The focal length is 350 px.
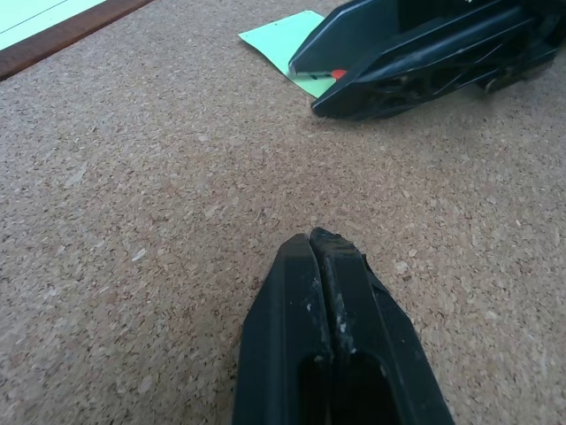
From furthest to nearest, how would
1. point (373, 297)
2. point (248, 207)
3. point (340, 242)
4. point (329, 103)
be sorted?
1. point (329, 103)
2. point (248, 207)
3. point (340, 242)
4. point (373, 297)

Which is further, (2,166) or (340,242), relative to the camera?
(2,166)

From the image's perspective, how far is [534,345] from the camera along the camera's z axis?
0.09 metres

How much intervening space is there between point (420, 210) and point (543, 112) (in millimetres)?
96

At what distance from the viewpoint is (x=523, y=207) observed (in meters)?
0.12

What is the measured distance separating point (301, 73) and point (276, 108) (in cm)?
2.7

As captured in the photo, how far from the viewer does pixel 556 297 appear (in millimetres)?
101

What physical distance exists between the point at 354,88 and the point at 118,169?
9.0cm

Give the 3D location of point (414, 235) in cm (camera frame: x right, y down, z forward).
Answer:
(4.2, 0.6, 11.2)

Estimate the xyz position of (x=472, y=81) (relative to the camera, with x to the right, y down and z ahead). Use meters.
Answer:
(0.072, -0.051, 0.130)

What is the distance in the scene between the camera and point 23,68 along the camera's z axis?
0.519 ft

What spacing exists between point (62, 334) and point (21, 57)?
0.469 ft

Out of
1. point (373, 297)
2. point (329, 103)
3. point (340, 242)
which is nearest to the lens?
point (373, 297)

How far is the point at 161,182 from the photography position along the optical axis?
4.70 inches

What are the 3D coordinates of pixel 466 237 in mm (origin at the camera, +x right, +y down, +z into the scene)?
(60, 7, 112)

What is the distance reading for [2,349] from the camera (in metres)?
0.08

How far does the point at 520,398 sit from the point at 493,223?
0.06 metres

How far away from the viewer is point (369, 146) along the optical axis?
137 millimetres

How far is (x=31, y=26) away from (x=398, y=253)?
8.77 inches

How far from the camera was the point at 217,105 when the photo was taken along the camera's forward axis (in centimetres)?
14.8

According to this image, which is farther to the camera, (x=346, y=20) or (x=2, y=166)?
(x=346, y=20)

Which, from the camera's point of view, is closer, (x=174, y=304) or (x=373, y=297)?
(x=373, y=297)

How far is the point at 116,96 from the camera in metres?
0.15
